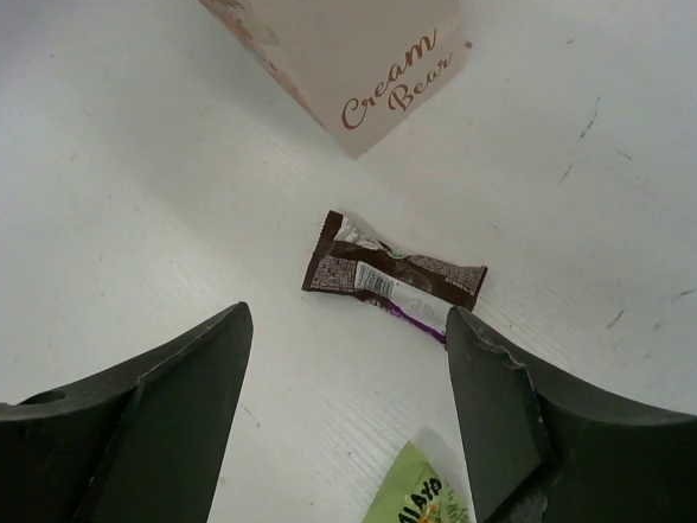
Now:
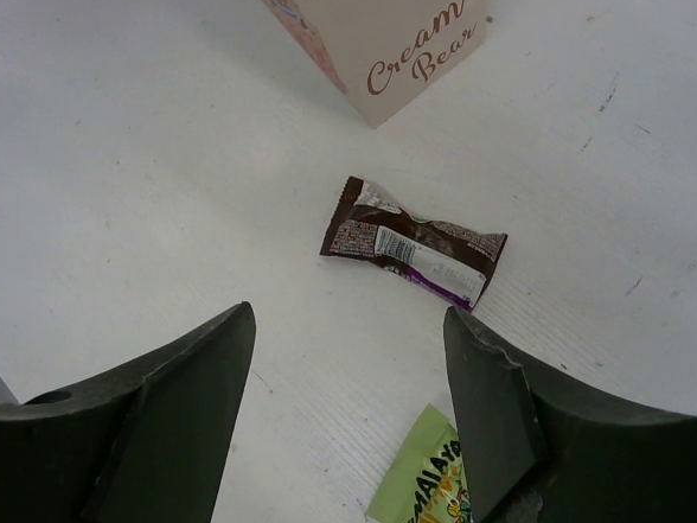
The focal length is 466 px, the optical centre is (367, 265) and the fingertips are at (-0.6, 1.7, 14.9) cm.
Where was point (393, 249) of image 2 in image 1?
[372, 284]
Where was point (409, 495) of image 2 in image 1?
out of view
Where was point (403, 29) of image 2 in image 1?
[374, 66]
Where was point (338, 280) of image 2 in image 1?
[321, 314]
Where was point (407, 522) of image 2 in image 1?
out of view
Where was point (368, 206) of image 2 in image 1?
[346, 242]
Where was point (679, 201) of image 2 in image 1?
[663, 229]
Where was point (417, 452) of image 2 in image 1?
[399, 488]
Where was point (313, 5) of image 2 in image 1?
[277, 52]
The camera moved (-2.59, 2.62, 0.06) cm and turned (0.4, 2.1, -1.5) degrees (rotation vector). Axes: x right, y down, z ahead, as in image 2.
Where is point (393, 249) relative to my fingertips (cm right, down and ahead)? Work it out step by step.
In image 1: (372, 284)
Lens distortion: small
With the camera's turn undone = (372, 284) rotated by (-0.4, -2.1, 1.5) degrees = (354, 287)
Parallax in x = 354 - 393 = -39 px
Pixels from centre = 354 - 367 = -13 px
Depth = (focal length * move right - pixels from centre * move ahead) / parallax = (466 * (-2.59) - (-13) * 0.06) / (-39) = (-1206.94 - (-0.78)) / (-39) = -1206.16 / (-39) = 30.9 cm
Right of the camera = (x - centre x) * depth / focal length = (393 - 367) * 30.9 / 466 = 1.7 cm
Down from the camera = (y - centre y) * depth / focal length = (249 - 265) * 30.9 / 466 = -1.1 cm
Offset = (right, down, depth) - fingertips = (1.7, -1.1, 30.9) - (-0.6, 1.7, 14.9) = (2.3, -2.8, 16.0) cm
Would closing now pinch that exact spot? no
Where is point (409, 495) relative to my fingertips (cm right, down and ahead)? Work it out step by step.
In image 1: out of view, so can't triangulate
Depth: about 28.7 cm
Right of the camera = (x - centre x) * depth / focal length = (409 - 367) * 28.7 / 466 = 2.6 cm
Down from the camera = (y - centre y) * depth / focal length = (495 - 265) * 28.7 / 466 = 14.2 cm
Offset = (right, down, depth) - fingertips = (2.6, 14.2, 28.7) - (-0.6, 1.7, 14.9) = (3.2, 12.5, 13.8) cm
Would closing now pinch that exact spot? no
